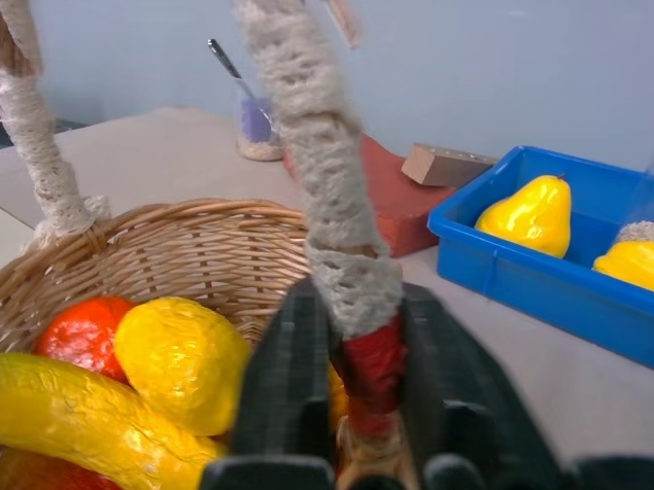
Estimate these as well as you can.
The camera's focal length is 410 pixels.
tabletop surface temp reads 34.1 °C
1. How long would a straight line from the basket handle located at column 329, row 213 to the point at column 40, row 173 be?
Approx. 16.9 centimeters
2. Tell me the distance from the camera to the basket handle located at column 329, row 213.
Approx. 7.0 centimeters
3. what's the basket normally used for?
holding and carrying things
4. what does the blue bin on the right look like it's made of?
plastic
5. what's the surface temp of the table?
34.1 °C
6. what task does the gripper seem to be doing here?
grasping the basket by its handle
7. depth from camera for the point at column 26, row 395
Approx. 14.7 centimeters
